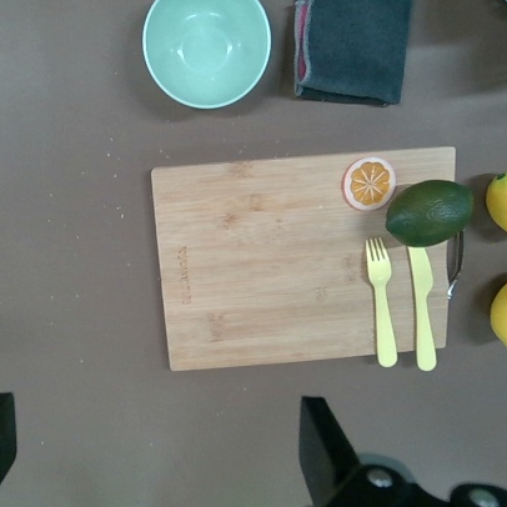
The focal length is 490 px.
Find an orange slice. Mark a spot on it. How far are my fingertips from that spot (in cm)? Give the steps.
Where the fingertips would meet: pixel (162, 407), depth ≈ 16.4 cm
Orange slice: pixel (370, 179), depth ≈ 52.0 cm
Ahead = object depth − fingertip depth = 52.0 − 16.4 = 35.6 cm
Right of the fingertips ≈ 20.1 cm
Down from the fingertips ≈ -11.7 cm
Straight-line distance = √(ahead² + right² + down²) = √(35.6² + 20.1² + (-11.7)²) = 42.5 cm
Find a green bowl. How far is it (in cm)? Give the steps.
Pixel: (206, 41)
Edge pixels: (142, 40), (270, 40)
Apparent size = 270 − 142 = 128 px
Actual size ≈ 12.0 cm
Depth = focal length × actual size ÷ apparent size = 490 × 12.0 ÷ 128 = 45.9 cm
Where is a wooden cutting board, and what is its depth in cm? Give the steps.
Pixel: (264, 280)
Edge pixels: (302, 158), (317, 358)
Apparent size = √((317 − 302)² + (358 − 158)²) = 201 px
Actual size ≈ 23.8 cm
Depth = focal length × actual size ÷ apparent size = 490 × 23.8 ÷ 201 = 58.0 cm
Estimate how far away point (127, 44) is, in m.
0.502
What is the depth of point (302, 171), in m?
0.522
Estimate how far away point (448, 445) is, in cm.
61.5
